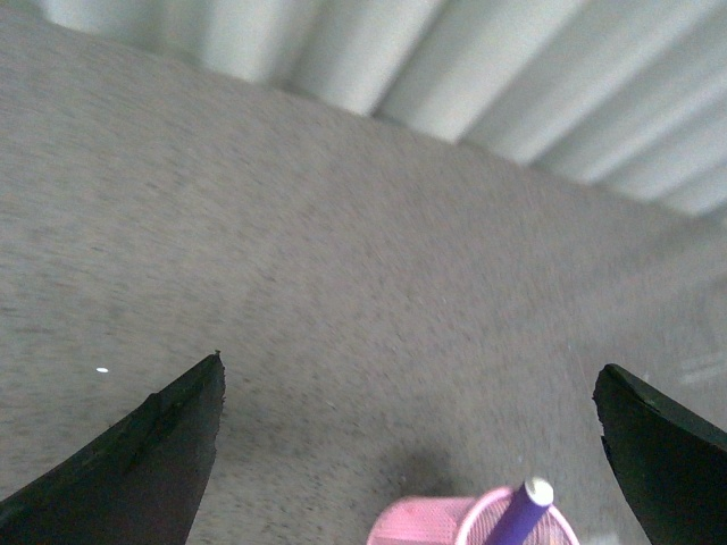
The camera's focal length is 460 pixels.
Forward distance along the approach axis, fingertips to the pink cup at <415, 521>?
85 mm
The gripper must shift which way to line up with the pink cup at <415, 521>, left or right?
right
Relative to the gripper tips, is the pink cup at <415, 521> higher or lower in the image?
lower
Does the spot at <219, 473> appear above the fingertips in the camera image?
no
